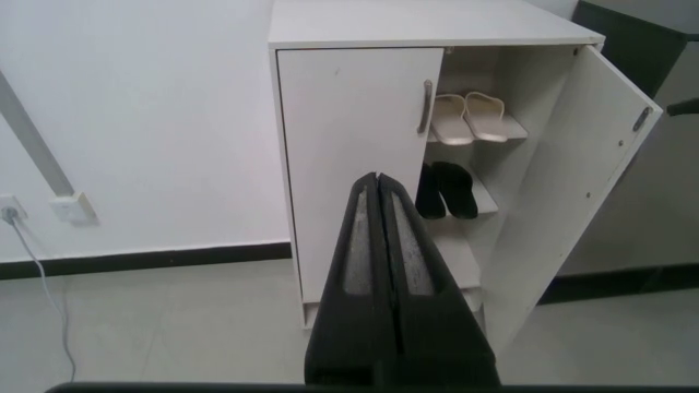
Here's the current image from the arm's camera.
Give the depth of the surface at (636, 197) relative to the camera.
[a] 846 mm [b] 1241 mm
[a] 846 mm
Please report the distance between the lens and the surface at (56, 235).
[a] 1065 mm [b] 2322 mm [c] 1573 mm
[a] 1065 mm
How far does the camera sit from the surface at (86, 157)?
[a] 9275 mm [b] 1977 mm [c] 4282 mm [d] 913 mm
[d] 913 mm
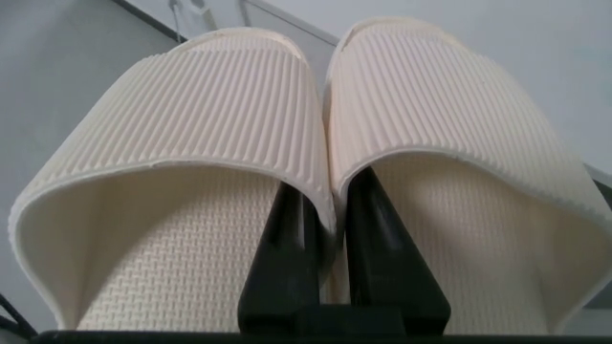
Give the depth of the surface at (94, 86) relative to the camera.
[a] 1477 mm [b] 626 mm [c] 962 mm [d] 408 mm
[a] 1477 mm
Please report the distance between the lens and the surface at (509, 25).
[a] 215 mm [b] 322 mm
[b] 322 mm
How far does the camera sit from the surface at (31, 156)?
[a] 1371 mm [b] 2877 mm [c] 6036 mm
[a] 1371 mm
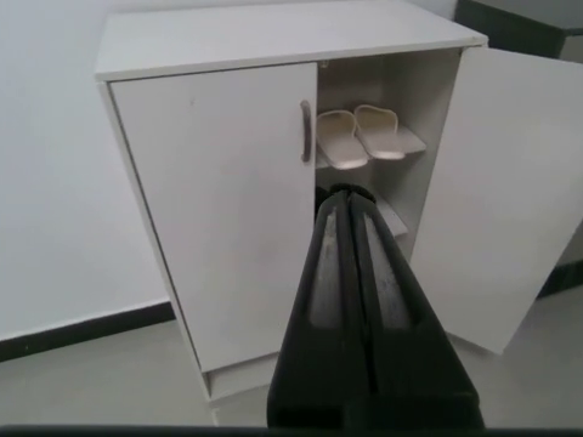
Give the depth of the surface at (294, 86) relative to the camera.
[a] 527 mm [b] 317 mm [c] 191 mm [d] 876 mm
[a] 527 mm
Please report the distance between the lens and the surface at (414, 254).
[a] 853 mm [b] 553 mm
[a] 853 mm
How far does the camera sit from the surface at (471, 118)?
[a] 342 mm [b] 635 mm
[b] 635 mm
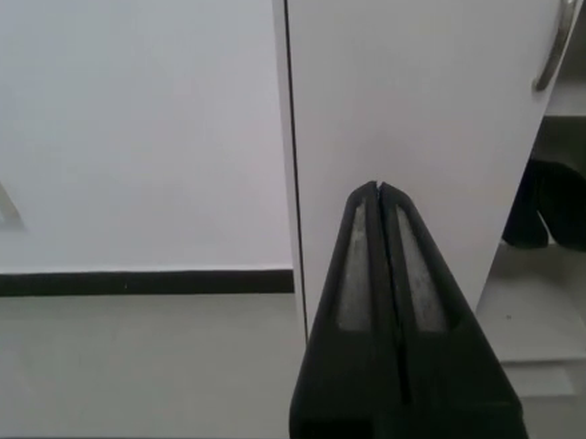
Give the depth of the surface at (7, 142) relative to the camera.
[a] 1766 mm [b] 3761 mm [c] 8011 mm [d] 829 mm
[d] 829 mm
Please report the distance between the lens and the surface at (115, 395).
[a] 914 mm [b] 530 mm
[a] 914 mm
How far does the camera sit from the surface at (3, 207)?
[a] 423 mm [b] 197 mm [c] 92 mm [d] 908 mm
[d] 908 mm
